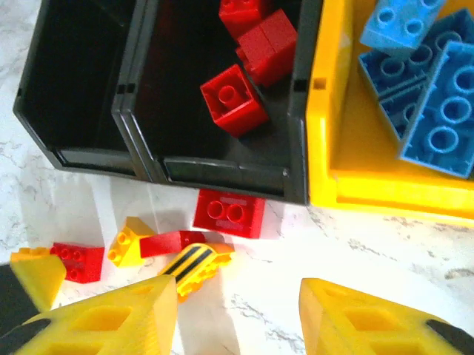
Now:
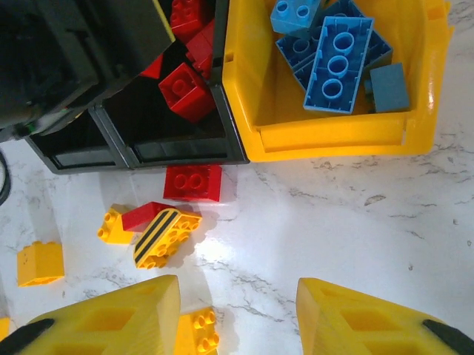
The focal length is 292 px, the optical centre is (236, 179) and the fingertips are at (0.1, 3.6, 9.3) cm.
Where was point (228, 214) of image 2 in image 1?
[268, 255]
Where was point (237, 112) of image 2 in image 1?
[315, 152]
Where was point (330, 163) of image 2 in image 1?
[406, 218]
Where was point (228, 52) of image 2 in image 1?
[318, 75]
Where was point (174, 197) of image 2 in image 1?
[206, 226]
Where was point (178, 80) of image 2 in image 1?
[227, 86]
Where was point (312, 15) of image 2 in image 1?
[424, 33]
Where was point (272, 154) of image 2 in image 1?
[345, 205]
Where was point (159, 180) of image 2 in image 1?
[185, 196]
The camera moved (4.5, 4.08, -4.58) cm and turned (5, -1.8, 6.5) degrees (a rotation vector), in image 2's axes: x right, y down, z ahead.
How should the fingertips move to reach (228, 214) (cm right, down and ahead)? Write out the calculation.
Same point in image 1: (268, 255)
Lens distortion: small
Without the rotation = (268, 255) rotated by (-5, 1.8, -6.5) degrees = (288, 278)
Parallax in y = 278 - 214 = 64 px
Pixels from centre = 278 - 179 = 99 px
Depth = (focal length * move down - pixels from centre * move ahead) / parallax = (292 * 4.08 - 99 * (-4.58)) / 64 = (1191.36 - (-453.42)) / 64 = 1644.78 / 64 = 25.7 cm
Right of the camera = (x - centre x) * depth / focal length = (228 - 236) * 25.7 / 292 = -0.7 cm
Down from the camera = (y - centre y) * depth / focal length = (214 - 179) * 25.7 / 292 = 3.1 cm
Offset = (right, down, depth) - fingertips = (-0.7, 3.1, 25.7) - (0.1, 3.6, 9.3) = (-0.8, -0.5, 16.4) cm
Between the fingers? no
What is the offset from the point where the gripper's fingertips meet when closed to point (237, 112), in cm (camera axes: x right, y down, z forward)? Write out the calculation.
Same point in image 1: (315, 152)
Lens distortion: small
Without the rotation = (315, 152) rotated by (-5, 1.8, -6.5) degrees = (322, 168)
Parallax in x = 322 - 237 = 85 px
Pixels from centre = 322 - 236 = 86 px
Depth = (focal length * move right - pixels from centre * move ahead) / parallax = (292 * 4.5 - 86 * (-4.58)) / 85 = (1314 - (-393.88)) / 85 = 1707.88 / 85 = 20.1 cm
Right of the camera = (x - centre x) * depth / focal length = (237 - 236) * 20.1 / 292 = 0.1 cm
Down from the camera = (y - centre y) * depth / focal length = (112 - 179) * 20.1 / 292 = -4.6 cm
Offset = (right, down, depth) - fingertips = (0.1, -4.6, 20.1) - (0.1, 3.6, 9.3) = (0.0, -8.2, 10.8) cm
Between the fingers? no
